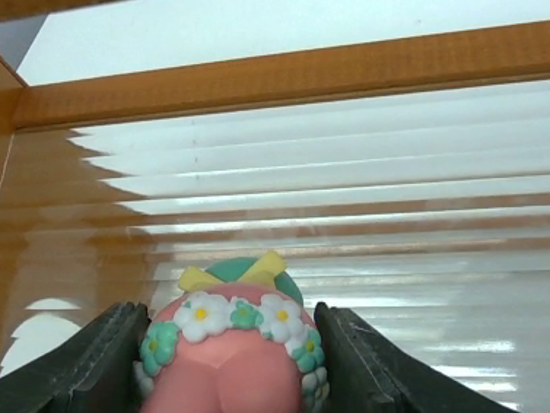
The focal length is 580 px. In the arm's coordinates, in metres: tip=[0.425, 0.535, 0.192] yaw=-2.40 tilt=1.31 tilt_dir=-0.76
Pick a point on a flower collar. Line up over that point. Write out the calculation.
Flower collar: at (245, 315)
Where the gripper would land: (223, 295)
Error right in the picture: about 0.013 m
Error up in the picture: about -0.014 m
Picture right, in the arm's axes = (cos(yaw), sin(yaw)) = (cos(-2.40), sin(-2.40)) = (-0.737, -0.675)
Picture up, in the arm's axes = (-sin(yaw), cos(yaw)) = (0.675, -0.737)
Move = error right * picture right + error up * picture up = 0.013 * (-0.737, -0.675) + (-0.014) * (0.675, -0.737) = (-0.019, 0.002) m
Target = tip + move = (0.425, 0.535) + (-0.019, 0.002) = (0.406, 0.537) m
Distance to move = sqrt((-0.019)^2 + 0.002^2) = 0.019 m
Lined up to begin with (within 0.02 m)? 0.019 < 0.02, so yes
